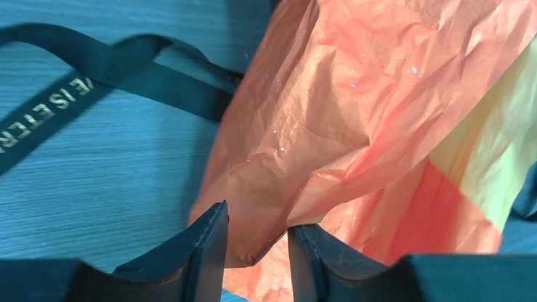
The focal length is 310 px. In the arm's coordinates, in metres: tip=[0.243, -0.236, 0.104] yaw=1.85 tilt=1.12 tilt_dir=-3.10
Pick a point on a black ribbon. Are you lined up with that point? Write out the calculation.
Black ribbon: pixel (41, 109)
Spot straight below the gripper: (254, 213)
Gap right in the image ≈ -0.106 m
Gap up in the image ≈ 0.066 m
Image right, in the arm's axes = (cos(yaw), sin(yaw)) = (cos(1.85), sin(1.85)) = (-0.276, 0.961)
Image up, in the arm's axes = (-sin(yaw), cos(yaw)) = (-0.961, -0.276)
Move = gap right × image right + gap up × image up = -0.106 × (-0.276, 0.961) + 0.066 × (-0.961, -0.276) = (-0.034, -0.120) m
Goal = tip + move = (0.243, -0.236) + (-0.034, -0.120) = (0.209, -0.356) m
Distance to move = √((-0.034)² + (-0.120)²) = 0.125 m
Lined up (within 0.02 m)? 0.125 ≥ 0.02, so no
